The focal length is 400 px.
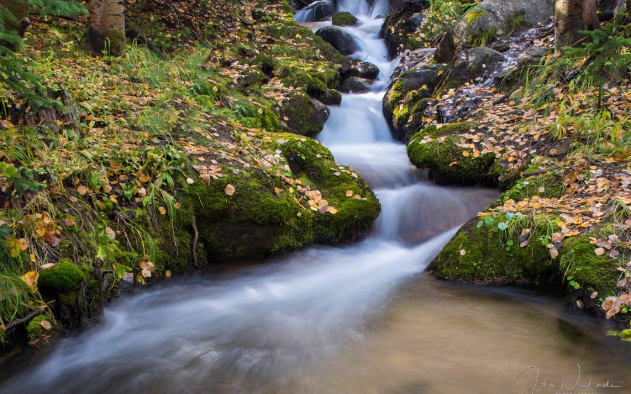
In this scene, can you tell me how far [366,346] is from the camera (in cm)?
322

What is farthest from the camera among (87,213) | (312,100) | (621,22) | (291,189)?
(312,100)

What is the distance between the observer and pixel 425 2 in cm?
1261

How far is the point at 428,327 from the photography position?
136 inches

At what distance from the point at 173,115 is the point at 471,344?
4.24 meters

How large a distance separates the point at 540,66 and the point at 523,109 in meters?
1.10

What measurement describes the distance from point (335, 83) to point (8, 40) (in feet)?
26.2

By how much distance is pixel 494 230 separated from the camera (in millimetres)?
4242

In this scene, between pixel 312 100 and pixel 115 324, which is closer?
pixel 115 324

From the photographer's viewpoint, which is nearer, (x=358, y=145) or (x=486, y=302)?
(x=486, y=302)

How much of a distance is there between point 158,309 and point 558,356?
338 centimetres

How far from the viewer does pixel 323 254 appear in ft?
16.7

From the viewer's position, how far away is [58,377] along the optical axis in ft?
9.45

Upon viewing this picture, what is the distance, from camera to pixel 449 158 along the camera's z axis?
6.10 meters

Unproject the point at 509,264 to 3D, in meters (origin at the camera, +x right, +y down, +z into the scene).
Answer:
(1.97, 0.69, 4.09)

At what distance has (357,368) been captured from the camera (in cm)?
293

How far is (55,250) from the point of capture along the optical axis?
322 centimetres

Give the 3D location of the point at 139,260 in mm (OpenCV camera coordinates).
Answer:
(-1697, 610, 3893)

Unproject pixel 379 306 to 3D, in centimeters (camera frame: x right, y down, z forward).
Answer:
(63, 107, 396)

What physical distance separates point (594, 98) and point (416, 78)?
12.6ft

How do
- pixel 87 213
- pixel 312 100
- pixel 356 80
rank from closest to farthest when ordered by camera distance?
pixel 87 213 < pixel 312 100 < pixel 356 80

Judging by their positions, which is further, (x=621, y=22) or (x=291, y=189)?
(x=621, y=22)

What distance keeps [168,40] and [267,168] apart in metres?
5.32
